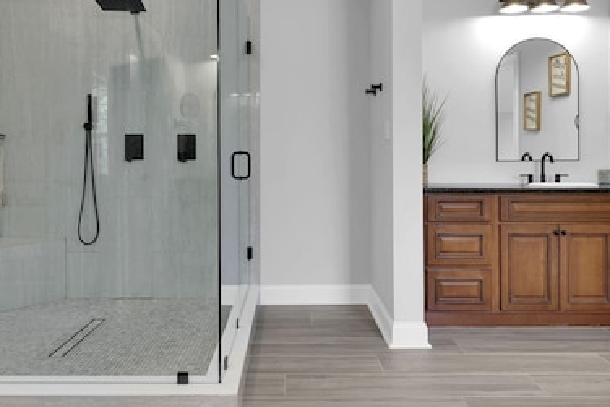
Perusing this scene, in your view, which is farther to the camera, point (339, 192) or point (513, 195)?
point (339, 192)

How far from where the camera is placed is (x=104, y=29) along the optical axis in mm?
2269

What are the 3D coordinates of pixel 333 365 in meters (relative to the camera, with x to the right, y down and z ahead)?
(0.13, 0.76, 2.92)

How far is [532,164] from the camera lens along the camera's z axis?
4210 mm

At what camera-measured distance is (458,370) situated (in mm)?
2872

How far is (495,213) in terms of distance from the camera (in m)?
3.58

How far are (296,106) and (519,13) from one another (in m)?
1.65

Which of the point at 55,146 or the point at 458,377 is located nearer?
the point at 55,146

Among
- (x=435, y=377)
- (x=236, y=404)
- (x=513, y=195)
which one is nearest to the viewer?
(x=236, y=404)

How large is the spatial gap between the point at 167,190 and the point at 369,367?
1294 millimetres

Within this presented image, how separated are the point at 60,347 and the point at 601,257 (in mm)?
2988

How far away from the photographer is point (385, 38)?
3373mm

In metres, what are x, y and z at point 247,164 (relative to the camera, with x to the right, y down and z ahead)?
(-0.34, -0.23, 3.48)

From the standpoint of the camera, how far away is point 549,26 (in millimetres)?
4151

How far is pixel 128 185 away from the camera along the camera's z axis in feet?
7.58

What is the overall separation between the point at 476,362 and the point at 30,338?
6.58 ft

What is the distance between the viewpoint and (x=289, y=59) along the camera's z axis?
4.14m

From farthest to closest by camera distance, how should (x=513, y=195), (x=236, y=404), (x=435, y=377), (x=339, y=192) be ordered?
(x=339, y=192) → (x=513, y=195) → (x=435, y=377) → (x=236, y=404)

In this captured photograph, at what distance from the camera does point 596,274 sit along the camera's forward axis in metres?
3.65

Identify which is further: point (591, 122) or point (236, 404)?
point (591, 122)

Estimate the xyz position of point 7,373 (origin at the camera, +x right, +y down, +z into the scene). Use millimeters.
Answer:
(-1128, 642, 2280)

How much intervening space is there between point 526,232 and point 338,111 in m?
1.45

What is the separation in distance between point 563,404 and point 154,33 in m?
2.17
